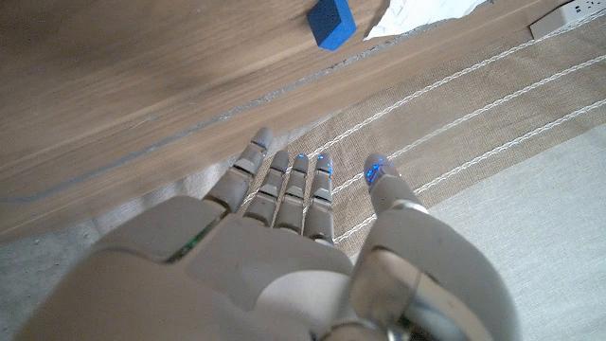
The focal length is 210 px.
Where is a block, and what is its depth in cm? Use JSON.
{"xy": [330, 23], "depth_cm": 16.0}
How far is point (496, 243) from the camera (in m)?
0.549
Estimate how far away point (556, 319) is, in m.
0.553
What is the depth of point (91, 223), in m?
0.531
